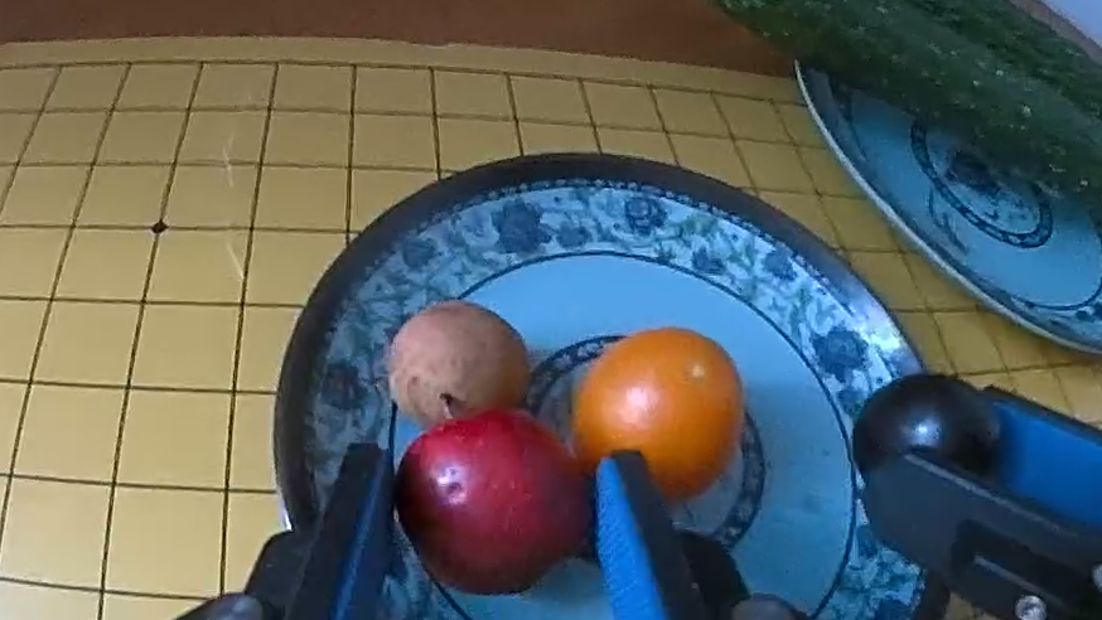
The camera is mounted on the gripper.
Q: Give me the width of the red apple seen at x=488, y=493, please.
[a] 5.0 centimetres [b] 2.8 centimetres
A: [b] 2.8 centimetres
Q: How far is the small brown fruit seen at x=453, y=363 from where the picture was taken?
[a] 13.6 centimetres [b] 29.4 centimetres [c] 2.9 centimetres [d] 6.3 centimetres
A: [a] 13.6 centimetres
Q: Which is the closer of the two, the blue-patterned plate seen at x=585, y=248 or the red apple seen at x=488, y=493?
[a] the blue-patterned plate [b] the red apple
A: [b] the red apple
